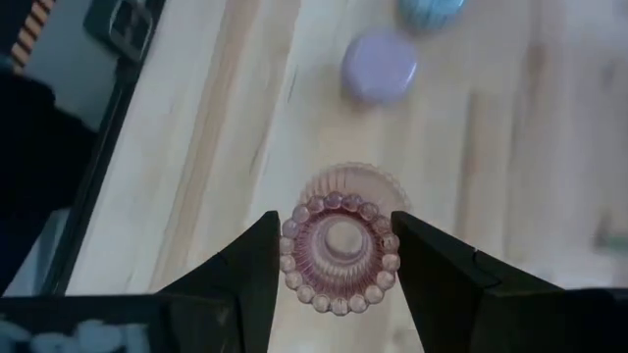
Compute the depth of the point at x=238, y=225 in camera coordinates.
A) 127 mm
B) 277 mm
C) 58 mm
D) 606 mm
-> B) 277 mm
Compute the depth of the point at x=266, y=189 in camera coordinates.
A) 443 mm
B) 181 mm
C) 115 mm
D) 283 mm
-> D) 283 mm
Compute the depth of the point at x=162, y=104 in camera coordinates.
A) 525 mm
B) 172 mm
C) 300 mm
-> C) 300 mm
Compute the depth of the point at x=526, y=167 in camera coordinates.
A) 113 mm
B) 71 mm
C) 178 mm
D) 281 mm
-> D) 281 mm
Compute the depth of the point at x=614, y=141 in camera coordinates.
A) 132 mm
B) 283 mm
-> B) 283 mm
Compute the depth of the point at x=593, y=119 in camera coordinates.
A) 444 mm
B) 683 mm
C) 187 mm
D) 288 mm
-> D) 288 mm
